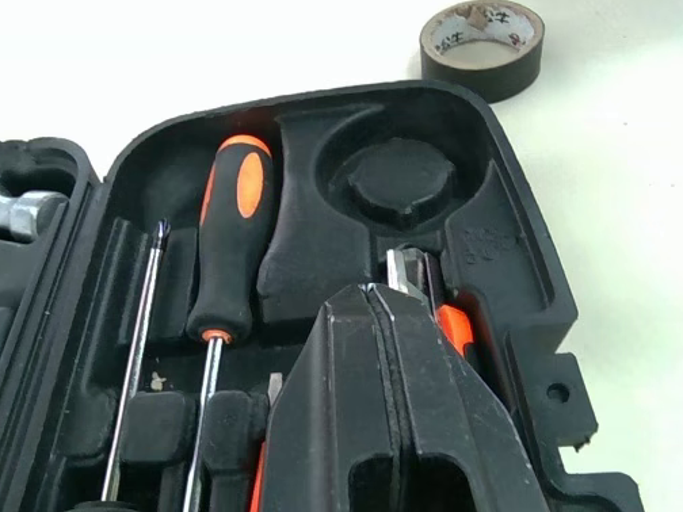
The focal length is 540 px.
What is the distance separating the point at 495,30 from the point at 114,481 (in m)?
0.230

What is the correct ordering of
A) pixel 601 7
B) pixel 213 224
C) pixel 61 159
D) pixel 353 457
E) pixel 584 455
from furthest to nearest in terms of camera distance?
pixel 601 7
pixel 61 159
pixel 213 224
pixel 584 455
pixel 353 457

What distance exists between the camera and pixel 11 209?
18.9 cm

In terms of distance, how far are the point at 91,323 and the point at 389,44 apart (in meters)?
0.186

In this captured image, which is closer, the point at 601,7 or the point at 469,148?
the point at 469,148

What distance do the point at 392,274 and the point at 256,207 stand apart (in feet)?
0.169

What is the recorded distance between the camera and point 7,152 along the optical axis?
20.7 centimetres

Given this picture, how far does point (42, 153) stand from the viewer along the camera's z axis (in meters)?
0.206

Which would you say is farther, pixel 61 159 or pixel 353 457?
pixel 61 159

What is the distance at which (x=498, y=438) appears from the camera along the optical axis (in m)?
0.060

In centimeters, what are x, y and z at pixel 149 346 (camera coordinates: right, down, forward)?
(-5.6, 2.6, 15.1)

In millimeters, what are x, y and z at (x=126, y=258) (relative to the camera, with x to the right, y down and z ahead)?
(-69, 1, 168)

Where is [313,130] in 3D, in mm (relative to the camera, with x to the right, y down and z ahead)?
(-10, -44, 189)

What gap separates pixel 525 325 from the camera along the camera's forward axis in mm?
132

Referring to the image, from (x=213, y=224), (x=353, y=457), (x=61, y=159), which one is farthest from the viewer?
(x=61, y=159)

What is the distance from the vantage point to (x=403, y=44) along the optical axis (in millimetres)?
254

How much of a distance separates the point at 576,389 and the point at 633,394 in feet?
0.099

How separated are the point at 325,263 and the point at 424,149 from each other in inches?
2.27

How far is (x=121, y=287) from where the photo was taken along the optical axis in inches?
6.33

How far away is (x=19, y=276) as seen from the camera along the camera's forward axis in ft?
0.547

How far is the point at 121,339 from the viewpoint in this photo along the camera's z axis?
0.498 feet

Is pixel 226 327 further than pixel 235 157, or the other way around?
pixel 235 157

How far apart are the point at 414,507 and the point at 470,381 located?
0.056ft
